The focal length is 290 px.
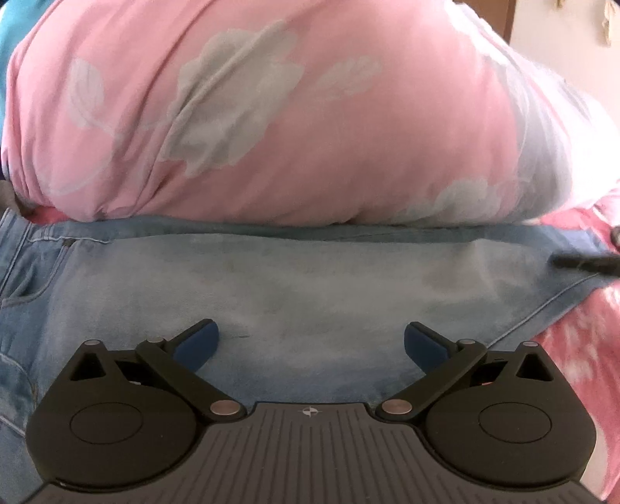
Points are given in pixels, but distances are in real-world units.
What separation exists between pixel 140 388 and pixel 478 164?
0.266 metres

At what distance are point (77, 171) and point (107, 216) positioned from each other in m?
0.052

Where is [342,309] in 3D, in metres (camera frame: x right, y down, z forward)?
(0.018, 0.032, 0.174)

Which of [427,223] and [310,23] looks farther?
[427,223]

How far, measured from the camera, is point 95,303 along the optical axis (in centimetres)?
13.7

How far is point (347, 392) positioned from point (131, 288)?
0.452 feet

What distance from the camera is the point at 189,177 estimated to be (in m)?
0.167

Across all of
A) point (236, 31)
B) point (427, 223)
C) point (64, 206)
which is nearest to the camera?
point (236, 31)

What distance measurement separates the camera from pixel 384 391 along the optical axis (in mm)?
135

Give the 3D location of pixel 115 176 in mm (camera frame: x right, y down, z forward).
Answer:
(-130, -53, 154)

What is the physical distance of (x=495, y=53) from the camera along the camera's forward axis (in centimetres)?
22.1

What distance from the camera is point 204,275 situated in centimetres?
17.3

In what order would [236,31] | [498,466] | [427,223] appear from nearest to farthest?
[498,466] → [236,31] → [427,223]

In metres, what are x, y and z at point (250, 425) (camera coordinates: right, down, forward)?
(-0.014, 0.037, 0.056)

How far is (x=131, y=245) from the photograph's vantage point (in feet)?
0.605

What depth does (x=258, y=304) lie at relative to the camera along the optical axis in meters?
0.164

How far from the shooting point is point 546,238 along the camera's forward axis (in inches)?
12.53

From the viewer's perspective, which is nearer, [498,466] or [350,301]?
[498,466]

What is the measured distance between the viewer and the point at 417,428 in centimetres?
5.5

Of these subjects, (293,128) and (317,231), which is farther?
(317,231)

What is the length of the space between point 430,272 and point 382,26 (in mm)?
191

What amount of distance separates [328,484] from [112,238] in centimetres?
22.5

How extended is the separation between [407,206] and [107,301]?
227 millimetres
